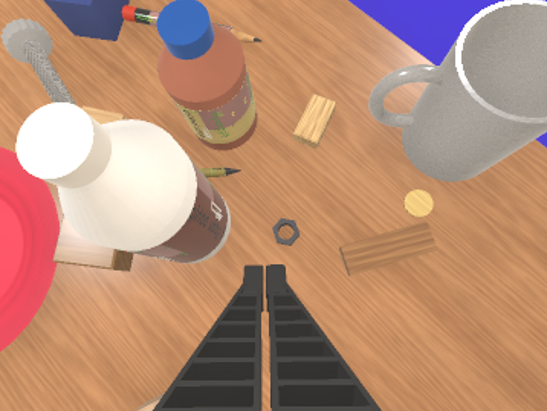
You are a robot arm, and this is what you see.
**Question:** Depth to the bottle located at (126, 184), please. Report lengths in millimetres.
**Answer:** The bottle located at (126, 184) sits about 152 millimetres away.

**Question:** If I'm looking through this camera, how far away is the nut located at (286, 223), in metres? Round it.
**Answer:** Approximately 0.28 metres.

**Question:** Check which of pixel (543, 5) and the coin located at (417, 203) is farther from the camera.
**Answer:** Probably the coin located at (417, 203).

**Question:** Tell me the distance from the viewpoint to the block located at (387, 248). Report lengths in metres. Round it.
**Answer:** Maybe 0.27 metres.

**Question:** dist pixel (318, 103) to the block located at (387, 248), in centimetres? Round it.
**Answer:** Around 13 centimetres.

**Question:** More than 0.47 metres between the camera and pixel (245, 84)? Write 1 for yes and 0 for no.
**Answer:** 0

